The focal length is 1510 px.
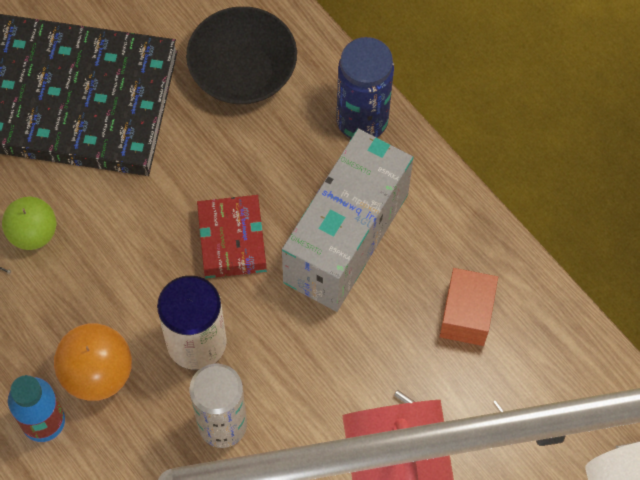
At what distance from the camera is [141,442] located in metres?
1.63

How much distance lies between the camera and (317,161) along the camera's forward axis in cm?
176.2

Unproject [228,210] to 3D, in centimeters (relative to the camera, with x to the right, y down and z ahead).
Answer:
(-10.3, -3.3, 170.6)

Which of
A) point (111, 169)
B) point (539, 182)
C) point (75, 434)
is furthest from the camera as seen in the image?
point (539, 182)

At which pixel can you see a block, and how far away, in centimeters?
[469,307], 164.1 centimeters

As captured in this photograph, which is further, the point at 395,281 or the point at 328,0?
the point at 328,0

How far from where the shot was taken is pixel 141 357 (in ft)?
5.47

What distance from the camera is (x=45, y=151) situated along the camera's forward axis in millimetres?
1736

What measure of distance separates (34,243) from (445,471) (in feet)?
2.15

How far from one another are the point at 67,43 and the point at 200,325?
436 mm

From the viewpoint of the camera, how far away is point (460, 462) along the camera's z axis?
1623mm

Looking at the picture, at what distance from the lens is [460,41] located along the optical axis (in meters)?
2.57

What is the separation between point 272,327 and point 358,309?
0.322 ft

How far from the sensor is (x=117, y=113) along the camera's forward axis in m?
1.75

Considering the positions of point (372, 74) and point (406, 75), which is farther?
point (406, 75)

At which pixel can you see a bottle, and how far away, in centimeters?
(36, 408), 154.7 centimeters

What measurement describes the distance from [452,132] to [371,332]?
0.89 m

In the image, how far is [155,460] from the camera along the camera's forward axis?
1621 millimetres

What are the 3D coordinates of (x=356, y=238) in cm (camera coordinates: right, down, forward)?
(3.9, -0.2, 161.4)
